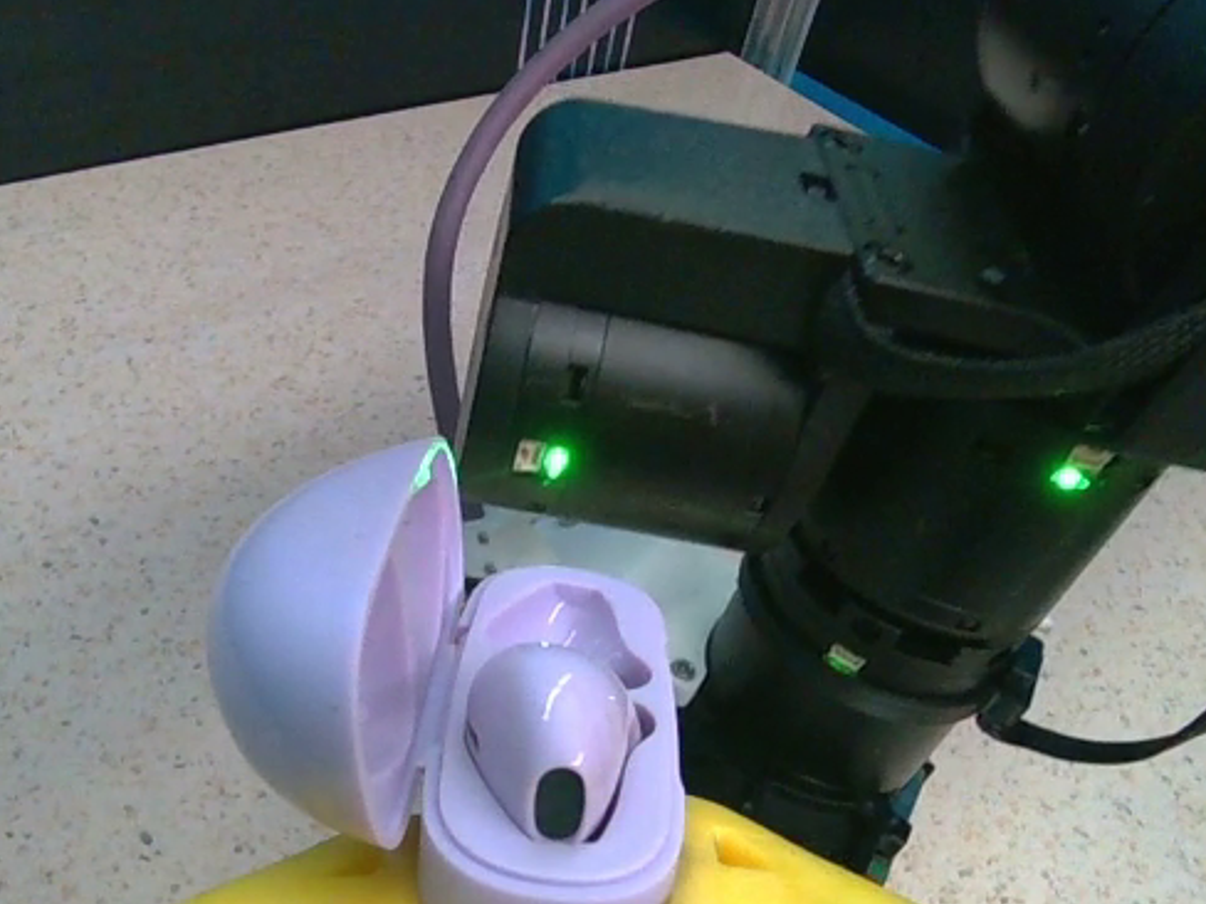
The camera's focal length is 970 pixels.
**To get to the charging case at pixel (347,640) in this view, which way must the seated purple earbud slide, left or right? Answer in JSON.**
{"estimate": "left"}

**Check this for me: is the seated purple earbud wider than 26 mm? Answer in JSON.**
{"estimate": false}

